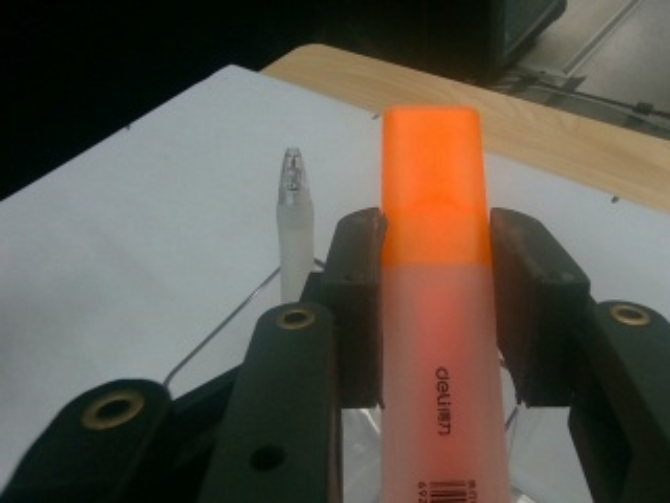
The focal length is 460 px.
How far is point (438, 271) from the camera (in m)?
0.099
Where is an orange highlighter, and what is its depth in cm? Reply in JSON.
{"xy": [444, 466], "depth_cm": 8.5}
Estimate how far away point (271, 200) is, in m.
0.333
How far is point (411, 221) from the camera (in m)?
0.103
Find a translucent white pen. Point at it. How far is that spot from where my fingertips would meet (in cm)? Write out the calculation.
Where the fingertips would meet: at (439, 278), depth ≈ 11.2 cm
Translucent white pen: at (294, 198), depth ≈ 13.5 cm
Forward = object depth - fingertip depth = 13.5 - 11.2 = 2.3 cm
Right of the fingertips ≈ -4.1 cm
Down from the fingertips ≈ -2.2 cm
Distance = sqrt(forward^2 + right^2 + down^2) = sqrt(2.3^2 + (-4.1)^2 + (-2.2)^2) = 5.2 cm
